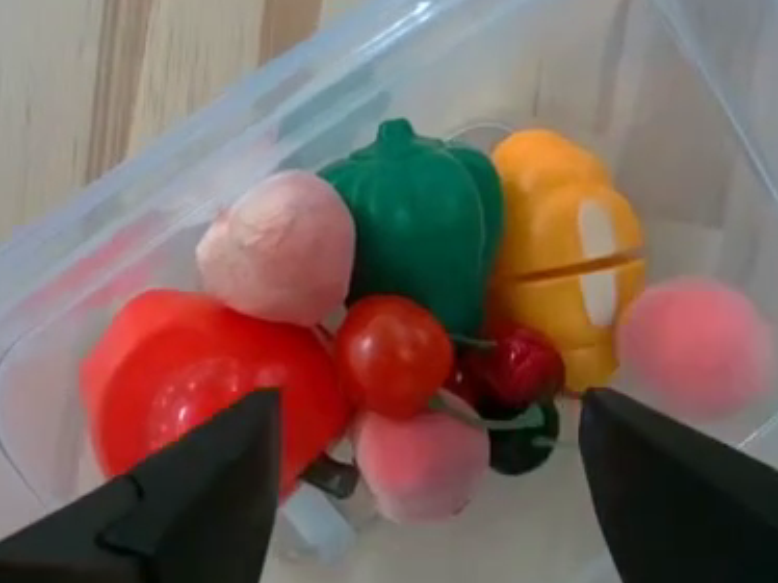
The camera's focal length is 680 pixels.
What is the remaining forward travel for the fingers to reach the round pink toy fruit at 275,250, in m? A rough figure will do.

Roughly 0.03 meters ahead of the tips.

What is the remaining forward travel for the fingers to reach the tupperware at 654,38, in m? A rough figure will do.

Roughly 0.12 meters ahead of the tips.

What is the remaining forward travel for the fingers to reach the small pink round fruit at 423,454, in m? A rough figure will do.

Roughly 0.03 meters ahead of the tips.

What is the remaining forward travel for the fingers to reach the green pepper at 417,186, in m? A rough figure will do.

Roughly 0.05 meters ahead of the tips.

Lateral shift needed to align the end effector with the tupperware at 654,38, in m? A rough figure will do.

Approximately 0.07 meters right.

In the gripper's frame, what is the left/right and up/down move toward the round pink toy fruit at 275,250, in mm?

Go 31 millimeters left and 21 millimeters up.

